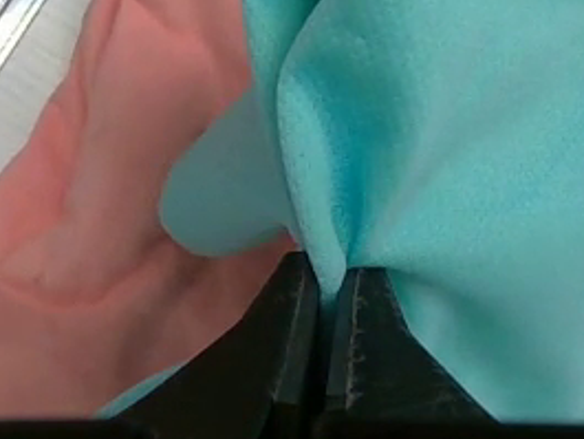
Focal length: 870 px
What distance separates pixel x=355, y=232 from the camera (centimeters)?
14.3

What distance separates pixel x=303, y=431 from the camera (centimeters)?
8.4

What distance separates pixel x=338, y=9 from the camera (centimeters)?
13.3

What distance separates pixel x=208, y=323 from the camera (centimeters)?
29.3

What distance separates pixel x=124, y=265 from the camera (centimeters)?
29.2

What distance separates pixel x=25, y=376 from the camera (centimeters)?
29.5

